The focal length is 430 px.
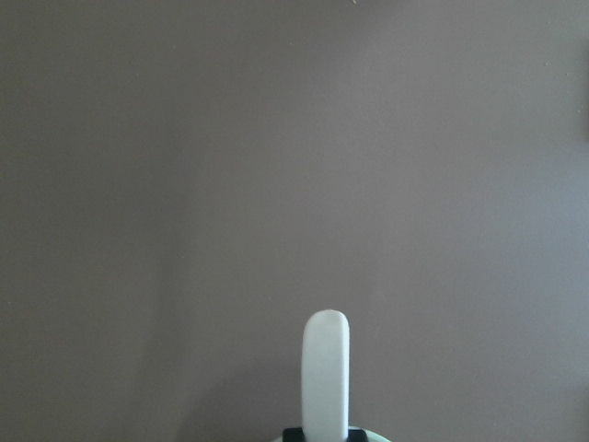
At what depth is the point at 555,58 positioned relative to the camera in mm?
436

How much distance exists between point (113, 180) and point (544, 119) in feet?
1.295

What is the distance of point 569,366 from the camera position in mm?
376

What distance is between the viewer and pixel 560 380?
0.371 metres

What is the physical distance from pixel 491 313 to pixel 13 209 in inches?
14.51

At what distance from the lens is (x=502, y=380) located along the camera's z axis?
354mm

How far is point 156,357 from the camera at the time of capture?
0.283 metres

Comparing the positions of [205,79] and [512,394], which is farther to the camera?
[512,394]

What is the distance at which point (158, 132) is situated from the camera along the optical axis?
0.309 m

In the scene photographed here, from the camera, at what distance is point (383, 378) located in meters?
0.324

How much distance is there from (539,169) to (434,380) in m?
0.223

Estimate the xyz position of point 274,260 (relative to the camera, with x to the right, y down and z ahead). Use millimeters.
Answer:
(-15, 27, 317)

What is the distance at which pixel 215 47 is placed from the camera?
13.12 inches

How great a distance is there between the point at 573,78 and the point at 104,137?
1.480 feet

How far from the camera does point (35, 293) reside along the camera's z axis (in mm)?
270

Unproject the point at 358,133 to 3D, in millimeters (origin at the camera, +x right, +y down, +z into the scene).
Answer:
(53, -74, 355)

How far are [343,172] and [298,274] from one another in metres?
0.091

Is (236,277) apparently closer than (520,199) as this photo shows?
Yes

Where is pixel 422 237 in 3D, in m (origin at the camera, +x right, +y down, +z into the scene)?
(0.106, 0.011, 0.356)

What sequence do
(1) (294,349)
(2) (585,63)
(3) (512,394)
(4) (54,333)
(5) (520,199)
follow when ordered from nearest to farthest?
(4) (54,333), (1) (294,349), (3) (512,394), (5) (520,199), (2) (585,63)

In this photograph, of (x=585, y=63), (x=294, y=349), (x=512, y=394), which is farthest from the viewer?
(x=585, y=63)

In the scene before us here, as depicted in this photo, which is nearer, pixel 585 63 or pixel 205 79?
pixel 205 79

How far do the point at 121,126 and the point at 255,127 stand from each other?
0.096 m
